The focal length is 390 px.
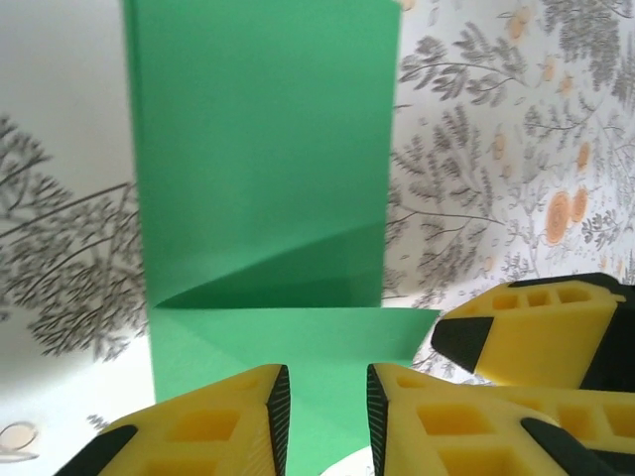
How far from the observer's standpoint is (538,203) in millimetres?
256

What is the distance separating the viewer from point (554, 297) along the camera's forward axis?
0.484 ft

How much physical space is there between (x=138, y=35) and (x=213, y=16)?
22mm

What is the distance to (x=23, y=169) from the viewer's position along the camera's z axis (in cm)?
8.7

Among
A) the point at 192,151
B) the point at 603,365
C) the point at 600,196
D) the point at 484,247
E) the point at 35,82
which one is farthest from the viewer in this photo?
the point at 600,196

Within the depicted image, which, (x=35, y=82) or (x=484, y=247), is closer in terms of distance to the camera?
(x=35, y=82)

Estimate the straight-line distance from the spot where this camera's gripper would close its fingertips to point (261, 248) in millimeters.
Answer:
52

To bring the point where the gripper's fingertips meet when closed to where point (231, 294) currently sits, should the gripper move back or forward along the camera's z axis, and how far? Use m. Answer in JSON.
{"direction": "forward", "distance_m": 0.031}

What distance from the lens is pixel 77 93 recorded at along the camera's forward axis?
0.09m

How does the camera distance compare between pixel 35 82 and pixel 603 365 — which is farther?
pixel 603 365

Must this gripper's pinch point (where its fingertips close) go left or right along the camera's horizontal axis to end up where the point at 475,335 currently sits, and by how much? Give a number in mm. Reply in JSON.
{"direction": "right", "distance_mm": 59}

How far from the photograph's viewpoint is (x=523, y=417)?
0.06 metres

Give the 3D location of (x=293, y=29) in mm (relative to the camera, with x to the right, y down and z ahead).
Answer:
(-9, -67, 122)

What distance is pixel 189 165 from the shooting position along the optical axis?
0.359ft

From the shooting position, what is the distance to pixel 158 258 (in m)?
0.11

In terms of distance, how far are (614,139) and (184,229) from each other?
37.4 centimetres

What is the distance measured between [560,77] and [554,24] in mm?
33

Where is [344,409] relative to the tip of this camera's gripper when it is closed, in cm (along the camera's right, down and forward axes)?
(0.9, 4.0, 7.3)

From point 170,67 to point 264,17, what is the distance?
0.113ft

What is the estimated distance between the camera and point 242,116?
117 mm

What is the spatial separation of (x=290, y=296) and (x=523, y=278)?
0.19 metres

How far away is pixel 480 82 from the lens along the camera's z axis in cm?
19.2

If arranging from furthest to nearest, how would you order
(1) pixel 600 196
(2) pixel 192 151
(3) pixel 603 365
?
(1) pixel 600 196 → (3) pixel 603 365 → (2) pixel 192 151

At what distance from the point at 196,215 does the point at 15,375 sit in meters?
0.06

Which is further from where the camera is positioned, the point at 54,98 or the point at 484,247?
the point at 484,247

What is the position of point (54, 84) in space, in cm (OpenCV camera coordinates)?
(-6.1, -3.5, 8.7)

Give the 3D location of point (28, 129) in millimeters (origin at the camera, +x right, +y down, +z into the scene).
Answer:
(-66, -25, 86)
